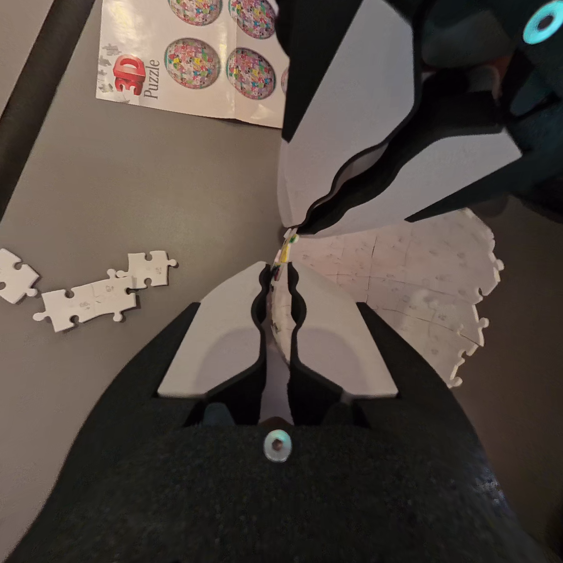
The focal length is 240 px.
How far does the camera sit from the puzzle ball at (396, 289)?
~18.4 centimetres

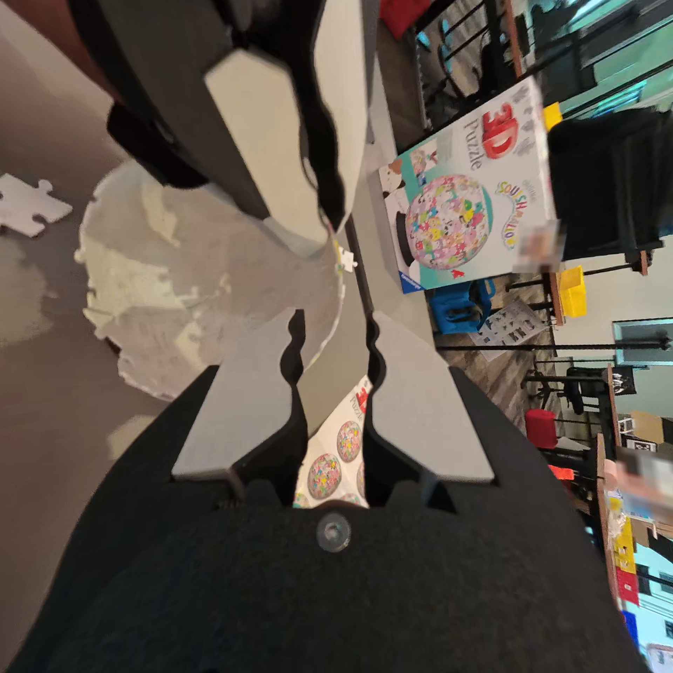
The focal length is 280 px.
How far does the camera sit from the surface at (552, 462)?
~221.0 centimetres

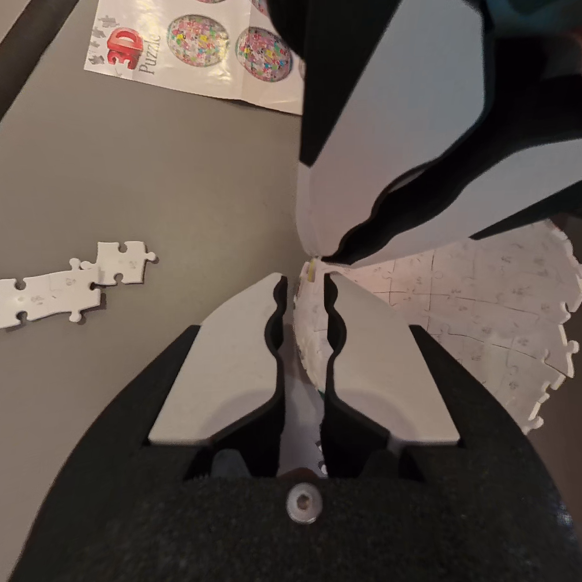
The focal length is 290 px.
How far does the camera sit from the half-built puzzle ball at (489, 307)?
~15.0 centimetres

